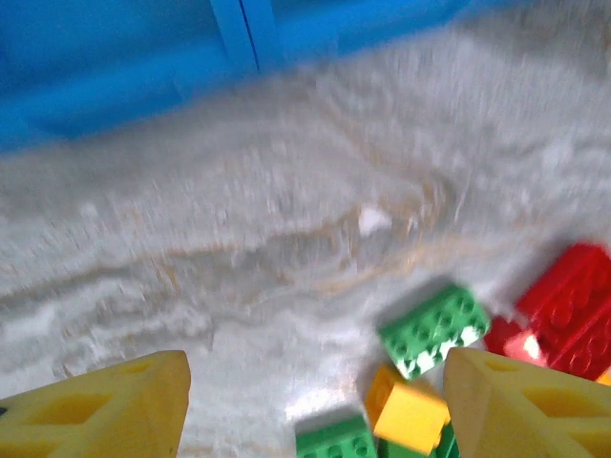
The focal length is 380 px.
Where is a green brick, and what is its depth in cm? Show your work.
Position in the image: (451, 320)
Edges: (392, 358), (477, 304)
Apparent size = √((477 − 392)² + (358 − 304)²) = 101 px
Real size ≈ 6.2 cm
Depth = focal length × real size ÷ apparent size = 380 × 6.2 ÷ 101 = 23.3 cm
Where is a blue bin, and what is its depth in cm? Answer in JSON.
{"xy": [138, 64], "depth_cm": 17.6}
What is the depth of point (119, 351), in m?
0.239
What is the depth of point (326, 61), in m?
0.237
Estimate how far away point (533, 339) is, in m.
0.233
